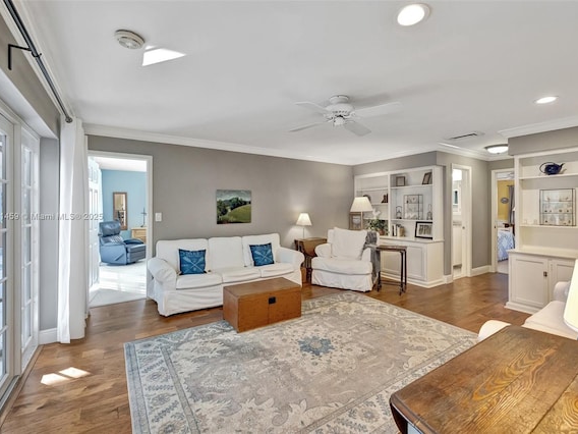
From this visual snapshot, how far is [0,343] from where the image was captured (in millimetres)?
2157

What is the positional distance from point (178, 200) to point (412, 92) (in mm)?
3495

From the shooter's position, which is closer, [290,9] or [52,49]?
[290,9]

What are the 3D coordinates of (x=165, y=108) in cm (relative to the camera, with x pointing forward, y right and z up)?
(327, -134, 118)

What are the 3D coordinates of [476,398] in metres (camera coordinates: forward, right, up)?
(0.96, 0.62, -0.60)

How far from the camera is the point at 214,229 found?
4909 millimetres

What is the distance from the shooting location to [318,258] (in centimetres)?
515

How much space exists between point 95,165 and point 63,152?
3086mm

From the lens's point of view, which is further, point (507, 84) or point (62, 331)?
point (62, 331)

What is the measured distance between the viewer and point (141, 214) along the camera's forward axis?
9054 mm

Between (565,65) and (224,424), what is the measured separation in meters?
3.48

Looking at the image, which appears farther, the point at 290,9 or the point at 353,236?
the point at 353,236

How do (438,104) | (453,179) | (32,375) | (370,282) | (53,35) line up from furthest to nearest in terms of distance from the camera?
1. (453,179)
2. (370,282)
3. (438,104)
4. (32,375)
5. (53,35)

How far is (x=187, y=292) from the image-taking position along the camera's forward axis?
3779mm

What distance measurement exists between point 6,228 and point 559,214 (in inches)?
230

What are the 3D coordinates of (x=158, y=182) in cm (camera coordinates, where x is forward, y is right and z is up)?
(441, -191, 50)

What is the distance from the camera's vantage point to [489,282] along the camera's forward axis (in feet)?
16.9

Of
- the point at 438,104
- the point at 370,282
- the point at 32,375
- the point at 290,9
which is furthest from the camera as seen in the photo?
the point at 370,282

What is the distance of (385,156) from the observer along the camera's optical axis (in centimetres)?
573

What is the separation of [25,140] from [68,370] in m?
2.00

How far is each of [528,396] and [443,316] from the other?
2895 mm

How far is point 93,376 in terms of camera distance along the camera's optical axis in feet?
7.91

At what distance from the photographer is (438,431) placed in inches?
32.3
